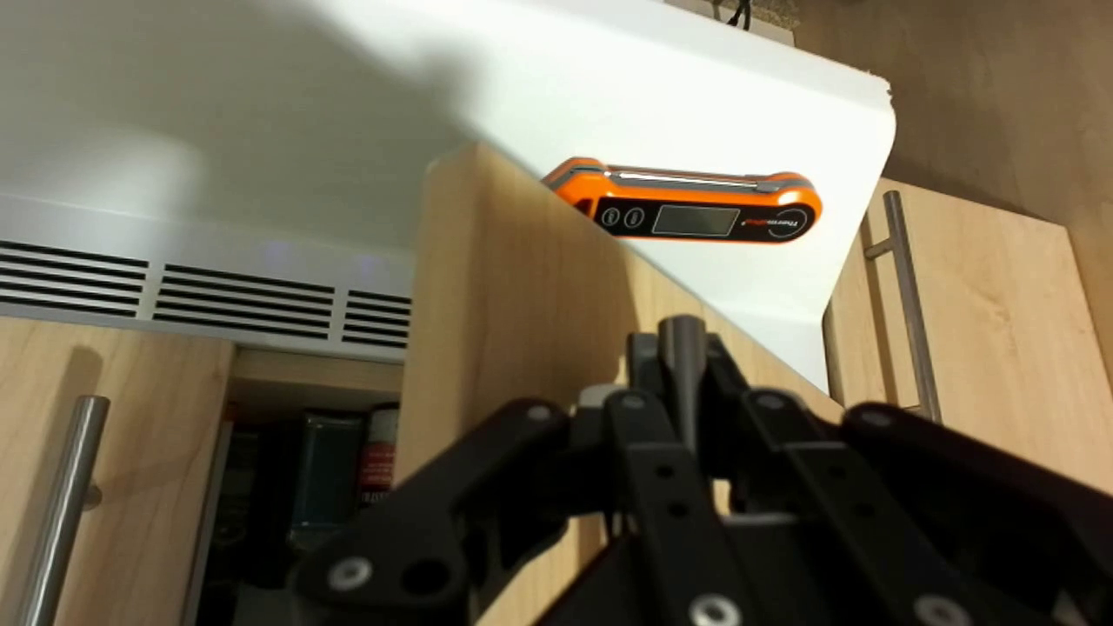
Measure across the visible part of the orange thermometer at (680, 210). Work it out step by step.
True span ≈ 3.7 cm
Edges: (679, 239), (683, 172)
Apparent span = √((683 − 679)² + (239 − 172)²) = 67 px
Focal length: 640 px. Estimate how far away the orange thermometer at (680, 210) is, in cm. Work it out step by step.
Distance = focal length × true span ÷ apparent span = 640 × 3.7 ÷ 67 = 35.3 cm
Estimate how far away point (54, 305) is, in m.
0.304
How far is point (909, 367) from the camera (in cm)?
47.7
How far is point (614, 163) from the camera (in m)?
0.340
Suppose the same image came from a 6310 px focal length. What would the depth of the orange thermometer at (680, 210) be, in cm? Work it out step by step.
Distance = focal length × true span ÷ apparent span = 6310 × 3.7 ÷ 67 = 348.5 cm
